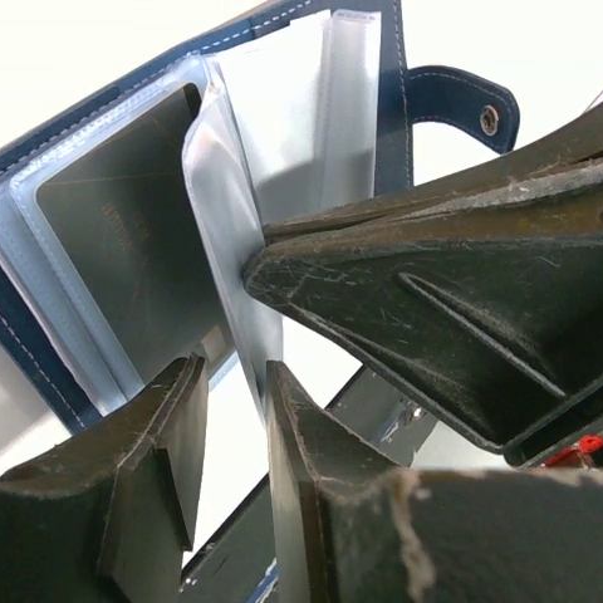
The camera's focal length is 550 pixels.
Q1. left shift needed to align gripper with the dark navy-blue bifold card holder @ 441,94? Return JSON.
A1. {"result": false}

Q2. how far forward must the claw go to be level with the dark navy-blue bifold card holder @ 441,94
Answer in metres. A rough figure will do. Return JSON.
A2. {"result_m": 0.11}

